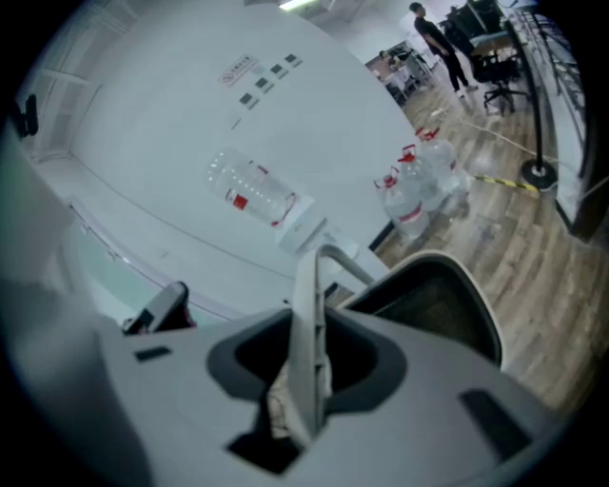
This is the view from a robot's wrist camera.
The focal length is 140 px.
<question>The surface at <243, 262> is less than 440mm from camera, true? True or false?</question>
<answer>False.</answer>
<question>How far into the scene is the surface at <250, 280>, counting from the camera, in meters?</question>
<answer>1.03m.</answer>
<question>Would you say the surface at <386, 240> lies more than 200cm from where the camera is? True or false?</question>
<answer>False.</answer>
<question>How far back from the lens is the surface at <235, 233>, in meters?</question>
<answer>Estimated at 0.87m.</answer>
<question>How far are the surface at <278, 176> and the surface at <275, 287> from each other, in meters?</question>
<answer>Close to 0.83m.</answer>
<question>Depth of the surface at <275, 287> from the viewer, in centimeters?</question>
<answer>Around 111cm.</answer>
